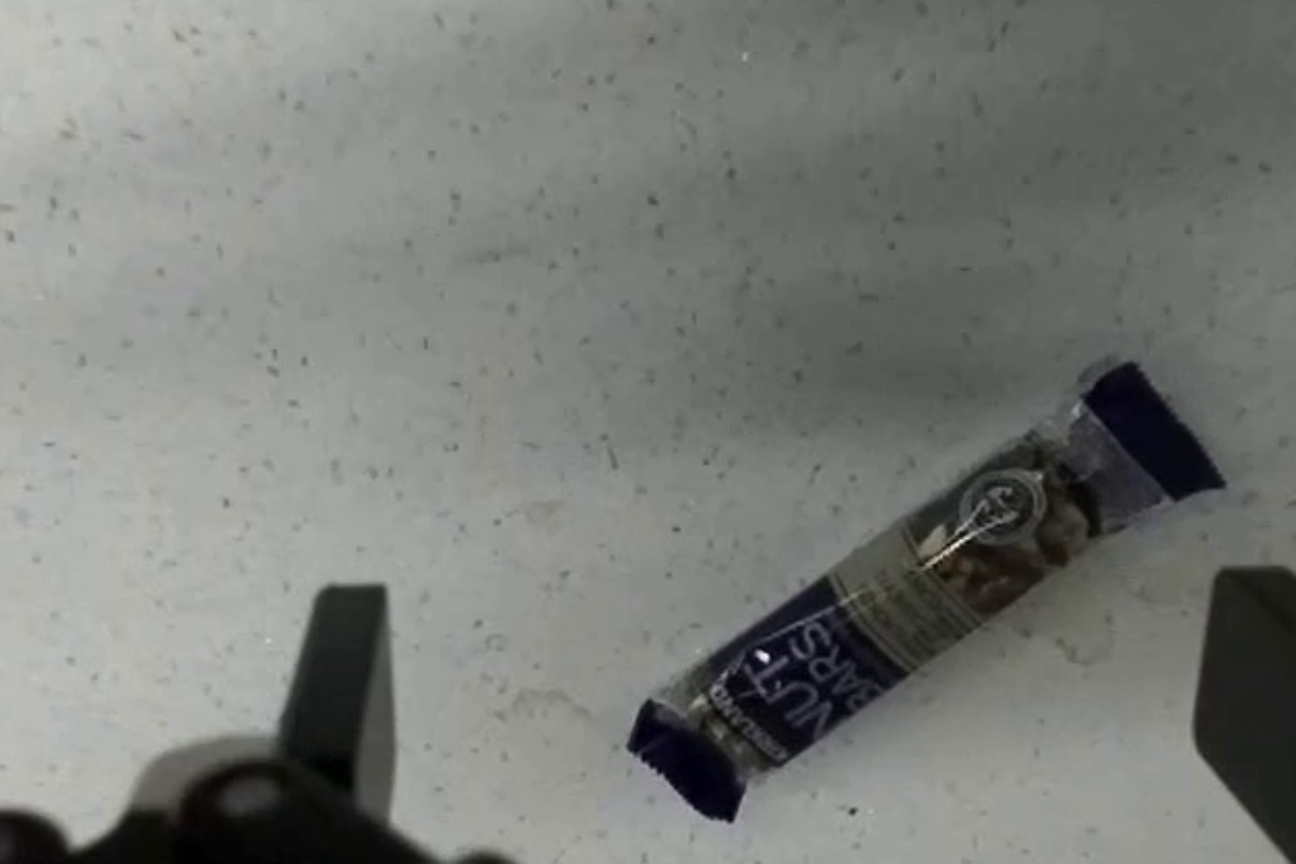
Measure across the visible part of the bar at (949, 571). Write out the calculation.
Actual size ~ 15.8 cm
Edge pixels: (658, 772), (1176, 417)
Apparent size = sqrt((1176 - 658)**2 + (772 - 417)**2) = 628 px
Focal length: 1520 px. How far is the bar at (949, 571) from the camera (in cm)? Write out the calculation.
Depth = focal length * actual size / apparent size = 1520 * 15.8 / 628 = 38.2 cm
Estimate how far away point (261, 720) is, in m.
0.417
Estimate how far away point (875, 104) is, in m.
0.334
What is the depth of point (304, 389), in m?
0.369
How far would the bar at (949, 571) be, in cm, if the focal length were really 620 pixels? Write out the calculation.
Depth = focal length * actual size / apparent size = 620 * 15.8 / 628 = 15.6 cm
